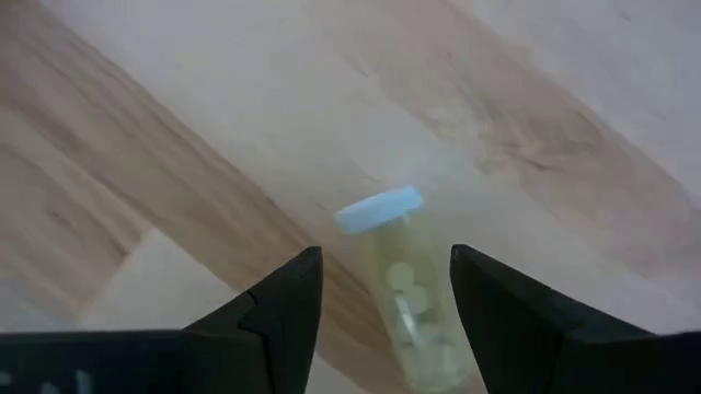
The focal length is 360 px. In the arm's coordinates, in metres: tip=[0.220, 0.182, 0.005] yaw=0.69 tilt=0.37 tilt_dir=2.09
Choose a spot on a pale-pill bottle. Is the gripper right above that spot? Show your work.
Pale-pill bottle: at (404, 287)
Spot straight below the gripper: (379, 254)
Error right in the image ≈ 0.008 m
Error up in the image ≈ -0.012 m
Image right, in the arm's axes = (cos(yaw), sin(yaw)) = (cos(0.69), sin(0.69)) = (0.771, 0.637)
Image up, in the arm's axes = (-sin(yaw), cos(yaw)) = (-0.637, 0.771)
Move = error right × image right + error up × image up = 0.008 × (0.771, 0.637) + (-0.012) × (-0.637, 0.771) = (0.014, -0.004) m
Goal = tip + move = (0.220, 0.182) + (0.014, -0.004) = (0.234, 0.178) m
Distance to move = √(0.014² + (-0.004)²) = 0.015 m
Lined up (within 0.02 m)? 0.015 < 0.02, so yes
